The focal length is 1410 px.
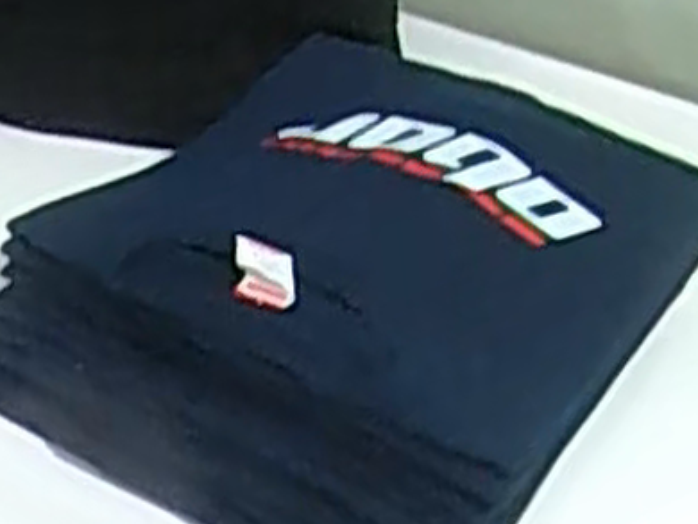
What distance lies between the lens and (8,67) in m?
0.990

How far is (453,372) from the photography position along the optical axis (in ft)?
2.317

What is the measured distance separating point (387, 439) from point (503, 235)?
0.480ft

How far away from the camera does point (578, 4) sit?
120.4 cm

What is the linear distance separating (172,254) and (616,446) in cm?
26.3

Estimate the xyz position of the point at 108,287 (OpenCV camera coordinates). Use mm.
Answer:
(-124, 13, 726)

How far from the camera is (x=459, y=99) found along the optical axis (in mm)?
857

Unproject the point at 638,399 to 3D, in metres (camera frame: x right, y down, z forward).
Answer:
(0.158, 0.077, 0.800)

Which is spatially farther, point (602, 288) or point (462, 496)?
point (602, 288)

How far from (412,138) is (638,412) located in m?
0.197

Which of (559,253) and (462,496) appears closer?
(462,496)

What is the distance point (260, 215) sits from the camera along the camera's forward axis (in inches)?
29.13

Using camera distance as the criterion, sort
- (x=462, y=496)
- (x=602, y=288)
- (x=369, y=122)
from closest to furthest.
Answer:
(x=462, y=496), (x=602, y=288), (x=369, y=122)

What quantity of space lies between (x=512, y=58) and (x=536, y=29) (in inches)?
4.49

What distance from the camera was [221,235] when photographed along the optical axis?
721 mm

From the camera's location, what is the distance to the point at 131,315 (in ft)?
2.362

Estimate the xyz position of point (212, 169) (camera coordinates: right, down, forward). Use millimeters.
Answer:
(-77, -52, 793)

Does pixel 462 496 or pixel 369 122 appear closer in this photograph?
pixel 462 496

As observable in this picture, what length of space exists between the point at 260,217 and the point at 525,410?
0.546ft

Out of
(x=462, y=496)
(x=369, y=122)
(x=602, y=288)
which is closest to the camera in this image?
(x=462, y=496)

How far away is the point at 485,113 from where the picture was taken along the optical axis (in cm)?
84.7

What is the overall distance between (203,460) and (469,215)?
7.81 inches

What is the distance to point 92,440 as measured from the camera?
73.1 cm
